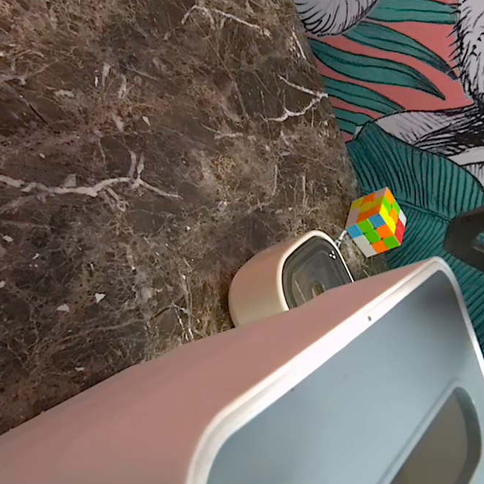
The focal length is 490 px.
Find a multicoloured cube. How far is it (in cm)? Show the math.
Position in the image: (377, 218)
Edges: (348, 234), (403, 212)
Size in pixels = sqrt((403 - 348)**2 + (234 - 212)**2) = 59 px
Physical size ~ 7.7 cm
Distance from the camera = focal length * physical size / size in pixels = 490 * 7.7 / 59 = 63.9 cm
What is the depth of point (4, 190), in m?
0.320
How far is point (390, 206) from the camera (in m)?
0.644
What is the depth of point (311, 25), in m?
0.784
